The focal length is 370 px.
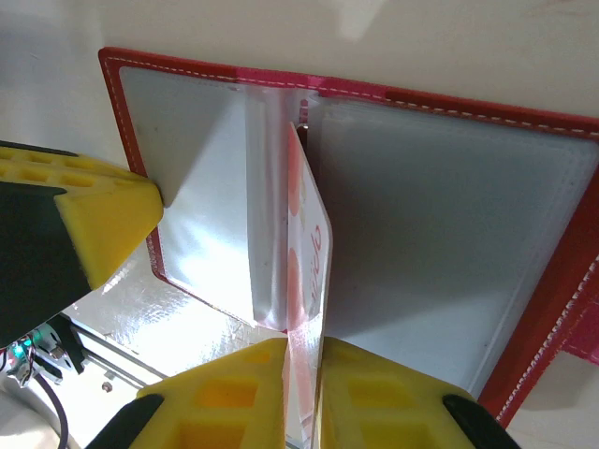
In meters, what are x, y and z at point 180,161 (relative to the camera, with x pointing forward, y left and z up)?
(0.131, 0.042, 0.022)

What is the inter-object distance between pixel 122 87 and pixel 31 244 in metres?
0.061

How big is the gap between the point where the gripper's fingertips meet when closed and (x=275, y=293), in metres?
0.043

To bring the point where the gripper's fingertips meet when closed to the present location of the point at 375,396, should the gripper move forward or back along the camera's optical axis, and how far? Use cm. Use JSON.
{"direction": "back", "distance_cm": 2.2}

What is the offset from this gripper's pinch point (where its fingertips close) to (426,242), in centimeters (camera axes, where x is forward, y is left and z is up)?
(0.7, -3.4, 2.9)

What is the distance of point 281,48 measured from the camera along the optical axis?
0.096 meters

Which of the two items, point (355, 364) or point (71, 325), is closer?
point (355, 364)

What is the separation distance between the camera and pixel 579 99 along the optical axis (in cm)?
7.2

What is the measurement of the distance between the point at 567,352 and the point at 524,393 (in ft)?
0.067

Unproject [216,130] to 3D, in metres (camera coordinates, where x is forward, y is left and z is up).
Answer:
(0.115, 0.025, 0.030)

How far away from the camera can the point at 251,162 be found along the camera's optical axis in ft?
0.369

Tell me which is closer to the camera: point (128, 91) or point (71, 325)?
point (128, 91)

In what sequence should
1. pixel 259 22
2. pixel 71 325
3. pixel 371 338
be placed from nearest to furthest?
1. pixel 259 22
2. pixel 371 338
3. pixel 71 325

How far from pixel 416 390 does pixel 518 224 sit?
48 millimetres

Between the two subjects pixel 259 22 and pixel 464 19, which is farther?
pixel 259 22

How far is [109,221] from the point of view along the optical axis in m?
0.122

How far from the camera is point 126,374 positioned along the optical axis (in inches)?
11.24

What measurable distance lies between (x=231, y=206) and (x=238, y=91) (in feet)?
0.132

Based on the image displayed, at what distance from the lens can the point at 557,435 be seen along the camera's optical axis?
116mm

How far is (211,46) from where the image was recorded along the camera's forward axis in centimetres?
10.6

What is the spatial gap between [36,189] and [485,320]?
0.134 meters

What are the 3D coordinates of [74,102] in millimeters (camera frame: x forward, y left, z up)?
(149, 91, 50)

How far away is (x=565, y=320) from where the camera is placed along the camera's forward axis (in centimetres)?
9.2

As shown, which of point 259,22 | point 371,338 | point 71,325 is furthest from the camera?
point 71,325

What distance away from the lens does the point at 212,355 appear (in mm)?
202

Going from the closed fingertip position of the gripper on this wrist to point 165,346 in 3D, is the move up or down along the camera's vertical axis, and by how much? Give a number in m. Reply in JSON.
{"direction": "down", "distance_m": 0.042}

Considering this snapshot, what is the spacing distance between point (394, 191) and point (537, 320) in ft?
0.165
